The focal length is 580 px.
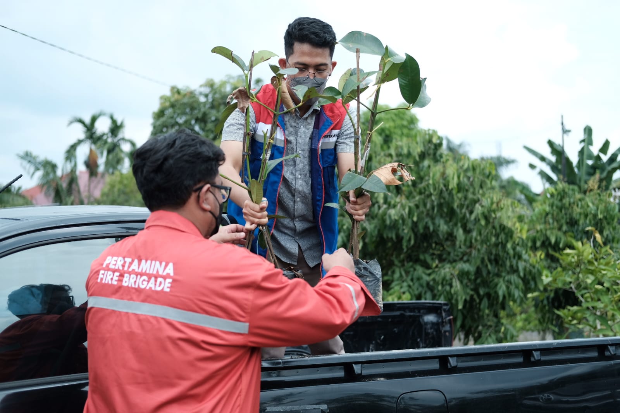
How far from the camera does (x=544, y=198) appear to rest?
22.8 ft

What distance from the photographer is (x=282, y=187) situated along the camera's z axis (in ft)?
8.36

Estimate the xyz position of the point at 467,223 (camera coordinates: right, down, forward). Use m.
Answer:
(1.50, 0.16, 5.58)

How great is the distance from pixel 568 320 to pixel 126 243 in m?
4.42

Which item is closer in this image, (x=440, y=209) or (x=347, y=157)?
(x=347, y=157)

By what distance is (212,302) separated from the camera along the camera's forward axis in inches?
56.2

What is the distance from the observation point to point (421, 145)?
5859 mm

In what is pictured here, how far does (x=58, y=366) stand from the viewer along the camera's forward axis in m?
1.96

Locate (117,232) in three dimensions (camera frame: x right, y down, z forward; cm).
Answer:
(-71, 10, 216)

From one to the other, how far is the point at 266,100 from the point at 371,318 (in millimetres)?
1767

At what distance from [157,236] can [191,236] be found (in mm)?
87

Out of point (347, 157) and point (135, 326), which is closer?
point (135, 326)

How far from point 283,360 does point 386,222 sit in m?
3.85

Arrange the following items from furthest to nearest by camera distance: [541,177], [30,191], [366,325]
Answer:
1. [30,191]
2. [541,177]
3. [366,325]

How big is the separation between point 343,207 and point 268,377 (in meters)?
0.71

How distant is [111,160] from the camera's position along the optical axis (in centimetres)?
2894

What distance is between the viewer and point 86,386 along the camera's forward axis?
1.91 metres

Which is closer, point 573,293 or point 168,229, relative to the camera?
point 168,229

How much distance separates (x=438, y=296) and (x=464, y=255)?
50 cm

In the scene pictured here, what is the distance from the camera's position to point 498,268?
5562 millimetres

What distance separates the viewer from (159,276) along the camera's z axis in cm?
146

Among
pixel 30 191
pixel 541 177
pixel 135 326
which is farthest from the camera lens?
pixel 30 191

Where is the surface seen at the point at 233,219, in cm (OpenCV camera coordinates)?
(-34, 6, 261)
